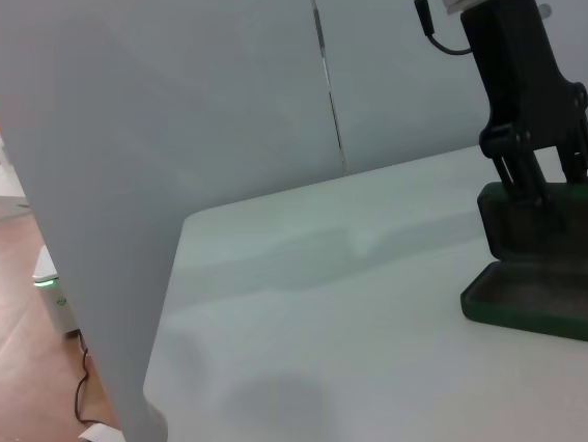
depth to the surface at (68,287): 774 mm.
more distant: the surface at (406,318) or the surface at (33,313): The surface at (33,313).
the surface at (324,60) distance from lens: 721 mm.
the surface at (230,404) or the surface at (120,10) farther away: The surface at (120,10).
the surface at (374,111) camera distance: 759 mm.
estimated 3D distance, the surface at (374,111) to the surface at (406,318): 366 mm.
